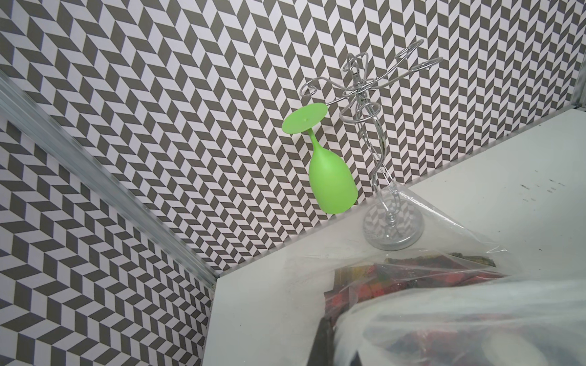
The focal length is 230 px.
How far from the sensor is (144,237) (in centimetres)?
52.8

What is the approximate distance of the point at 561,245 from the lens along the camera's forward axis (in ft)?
1.145

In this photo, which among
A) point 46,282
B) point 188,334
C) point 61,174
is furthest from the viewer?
point 188,334

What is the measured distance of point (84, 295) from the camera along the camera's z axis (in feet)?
1.236

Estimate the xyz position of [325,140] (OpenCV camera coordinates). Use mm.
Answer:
(77, -91, 519)

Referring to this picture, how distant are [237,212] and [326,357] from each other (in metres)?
0.535

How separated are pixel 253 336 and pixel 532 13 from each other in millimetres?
877

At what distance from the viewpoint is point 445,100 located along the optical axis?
20.25 inches

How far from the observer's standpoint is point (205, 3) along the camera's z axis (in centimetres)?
36.4

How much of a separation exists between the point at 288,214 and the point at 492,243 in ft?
1.441

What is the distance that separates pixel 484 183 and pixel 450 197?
83 mm

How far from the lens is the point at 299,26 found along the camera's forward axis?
1.300 feet

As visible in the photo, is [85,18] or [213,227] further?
[213,227]

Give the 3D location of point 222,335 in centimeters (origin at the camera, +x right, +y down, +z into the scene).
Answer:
(-15.5, 32.2, 52.3)

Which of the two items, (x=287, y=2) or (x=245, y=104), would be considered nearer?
(x=287, y=2)

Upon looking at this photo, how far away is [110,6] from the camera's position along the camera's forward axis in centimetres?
35.2

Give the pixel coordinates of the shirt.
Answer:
(381, 275)

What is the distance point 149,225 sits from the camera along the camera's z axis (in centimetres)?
52.4
